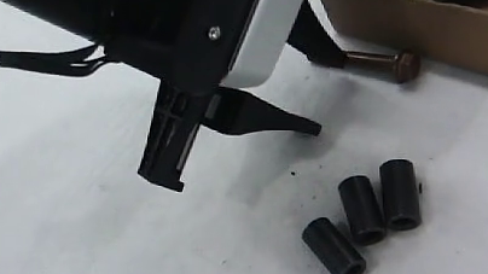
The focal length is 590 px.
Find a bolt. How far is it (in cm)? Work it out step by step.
Position in the image: (404, 65)
Endpoints: (358, 66), (419, 66)
Size in pixels = 419 − 358 = 61 px
Actual size ≈ 3.7 cm
Distance from the camera = focal length × actual size ÷ size in pixels = 590 × 3.7 ÷ 61 = 35.8 cm
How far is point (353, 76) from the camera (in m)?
0.366
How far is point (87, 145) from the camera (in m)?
0.427
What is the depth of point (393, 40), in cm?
35.7
